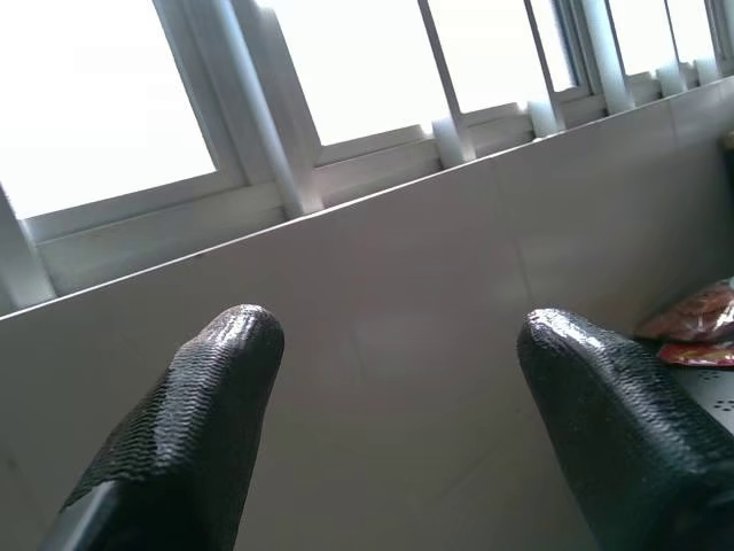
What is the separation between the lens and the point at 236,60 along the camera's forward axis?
14.54 inches

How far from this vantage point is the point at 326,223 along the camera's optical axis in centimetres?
32.2

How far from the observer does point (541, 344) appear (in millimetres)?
90

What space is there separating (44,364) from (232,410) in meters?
0.21

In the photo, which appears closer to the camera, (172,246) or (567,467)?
(567,467)

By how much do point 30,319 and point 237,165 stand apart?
201 mm

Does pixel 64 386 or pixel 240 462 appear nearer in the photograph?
pixel 240 462

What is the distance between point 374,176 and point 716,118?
26.30 inches

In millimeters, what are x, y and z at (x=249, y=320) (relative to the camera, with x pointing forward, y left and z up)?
(94, 24, -10)

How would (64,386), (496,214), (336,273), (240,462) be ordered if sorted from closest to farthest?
(240,462) < (64,386) < (336,273) < (496,214)

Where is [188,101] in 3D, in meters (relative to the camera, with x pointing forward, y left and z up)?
(0.371, 0.145, 0.137)

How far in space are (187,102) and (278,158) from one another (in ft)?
0.28

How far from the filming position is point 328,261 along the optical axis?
321 millimetres

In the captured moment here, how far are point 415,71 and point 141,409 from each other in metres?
0.49

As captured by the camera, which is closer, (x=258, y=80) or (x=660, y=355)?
(x=258, y=80)

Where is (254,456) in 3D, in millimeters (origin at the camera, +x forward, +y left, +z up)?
(88, 22, -35)

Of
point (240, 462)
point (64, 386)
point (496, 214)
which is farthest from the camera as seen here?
point (496, 214)

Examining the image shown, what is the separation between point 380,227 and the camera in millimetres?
348

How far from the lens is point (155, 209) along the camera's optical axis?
0.34m

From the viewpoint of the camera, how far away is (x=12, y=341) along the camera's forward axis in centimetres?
22.1

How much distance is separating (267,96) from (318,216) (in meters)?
0.12

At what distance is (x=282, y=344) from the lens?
10.6 cm

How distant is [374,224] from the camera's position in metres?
0.34
